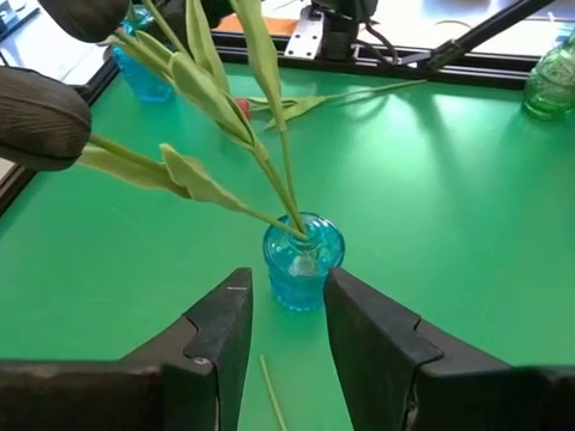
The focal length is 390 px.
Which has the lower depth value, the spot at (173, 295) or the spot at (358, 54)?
spot at (173, 295)
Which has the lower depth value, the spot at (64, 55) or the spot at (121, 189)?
spot at (121, 189)
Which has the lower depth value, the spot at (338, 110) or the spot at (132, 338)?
spot at (132, 338)
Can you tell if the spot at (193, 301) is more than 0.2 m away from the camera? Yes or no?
yes
